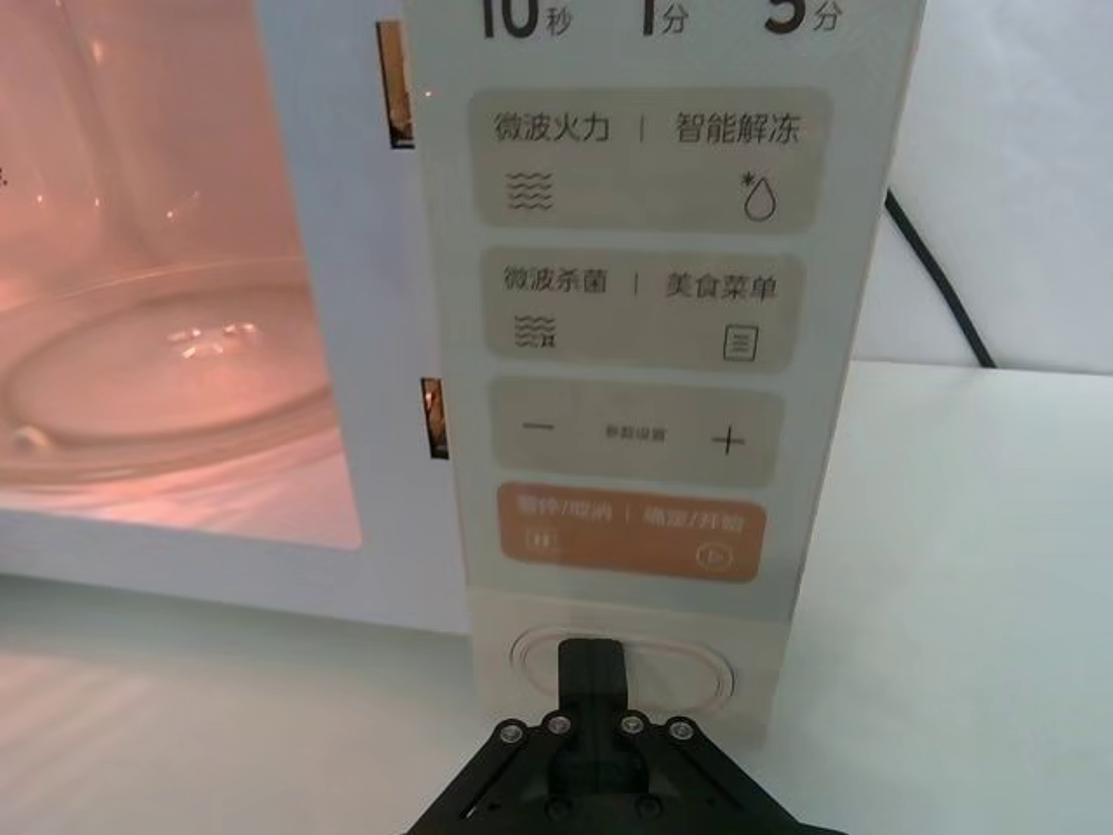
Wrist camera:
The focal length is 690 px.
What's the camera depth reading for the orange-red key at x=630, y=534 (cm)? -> The orange-red key at x=630, y=534 sits about 15.7 cm away.
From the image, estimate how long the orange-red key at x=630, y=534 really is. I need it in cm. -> 6.0 cm or so.
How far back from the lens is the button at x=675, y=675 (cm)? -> Its depth is about 17.9 cm.
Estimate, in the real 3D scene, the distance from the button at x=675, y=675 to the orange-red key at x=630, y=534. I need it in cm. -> 4.8 cm or so.
